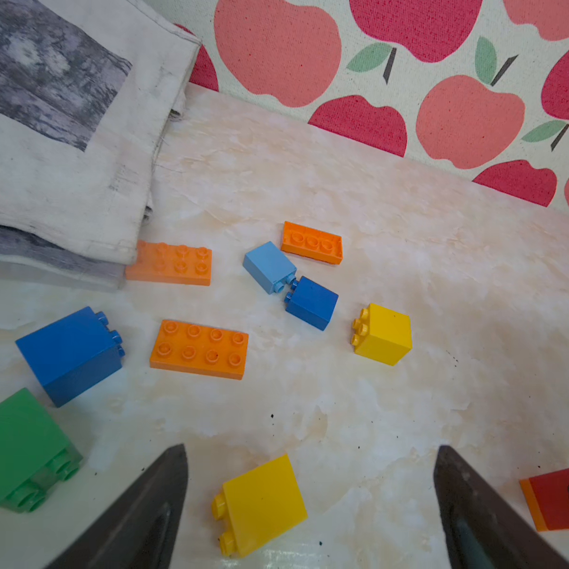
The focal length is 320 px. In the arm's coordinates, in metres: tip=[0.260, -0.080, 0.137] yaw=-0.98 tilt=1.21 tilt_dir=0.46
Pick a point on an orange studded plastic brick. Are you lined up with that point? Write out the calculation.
Orange studded plastic brick: pixel (195, 348)
Spot straight below the gripper: (248, 507)
Offset right in the image ≈ -0.047 m
Offset up in the image ≈ 0.088 m
Image right, in the arm's axes = (cos(yaw), sin(yaw)) = (cos(-0.98), sin(-0.98)) = (0.557, -0.830)
Image up, in the arm's axes = (-sin(yaw), cos(yaw)) = (0.830, 0.557)
Move = offset right × image right + offset up × image up = -0.047 × (0.557, -0.830) + 0.088 × (0.830, 0.557) = (0.047, 0.088) m
Target = tip + move = (0.260, -0.080) + (0.047, 0.088) = (0.307, 0.008) m
Distance to move = √(0.047² + 0.088²) = 0.100 m
Lined up (within 0.02 m)? 0.100 ≥ 0.02, so no
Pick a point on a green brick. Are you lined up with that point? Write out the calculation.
Green brick: pixel (14, 449)
Spot straight below the gripper: (248, 507)
Offset right in the image ≈ -0.114 m
Offset up in the image ≈ 0.017 m
Image right, in the arm's axes = (cos(yaw), sin(yaw)) = (cos(-0.98), sin(-0.98)) = (0.557, -0.830)
Image up, in the arm's axes = (-sin(yaw), cos(yaw)) = (0.830, 0.557)
Move = offset right × image right + offset up × image up = -0.114 × (0.557, -0.830) + 0.017 × (0.830, 0.557) = (-0.049, 0.104) m
Target = tip + move = (0.260, -0.080) + (-0.049, 0.104) = (0.211, 0.024) m
Distance to move = √((-0.049)² + 0.104²) = 0.115 m
Lined up (within 0.02 m)? 0.115 ≥ 0.02, so no
